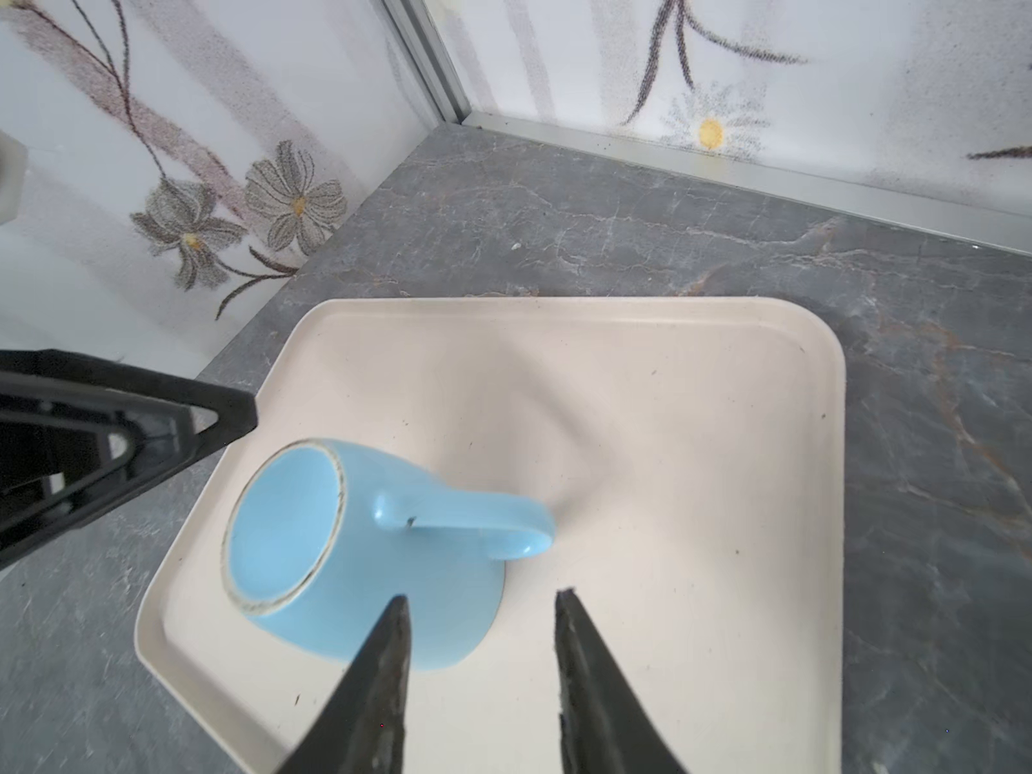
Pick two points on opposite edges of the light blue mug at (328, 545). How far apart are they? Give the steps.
Physical span ~ 12.1 cm
Edge pixels: (232, 515), (500, 600)
Apparent span = sqrt((500 - 232)**2 + (600 - 515)**2) = 281 px
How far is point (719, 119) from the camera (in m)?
0.300
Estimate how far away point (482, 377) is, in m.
0.282
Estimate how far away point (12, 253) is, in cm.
36.9
